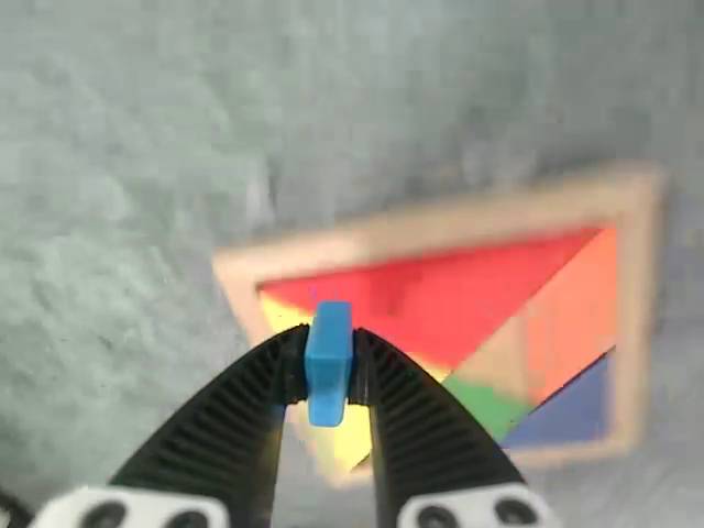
Q1. Tell me: pixel <235, 298> or pixel <251, 73>, which is nearer the camera? Tell me briefly.
A1. I'd say pixel <251, 73>.

Q2. From where the camera sits, does pixel <356, 29> lie nearer than the wooden tray @ <440, 223>?
A2. yes

Q3. For this image, determine the depth of pixel <124, 377>. Tell me briefly.
A3. The camera is 18.8 centimeters from pixel <124, 377>.

Q4. Checking: how far is pixel <615, 367> from my camera right now? Tell me briefly.
A4. Roughly 17.6 centimeters.

Q5. depth from camera for pixel <405, 257>
Tell me briefly.
A5. Its depth is about 15.0 centimeters.

Q6. So is pixel <629, 433> further from the camera than 8 centimeters, would you say?
A6. yes

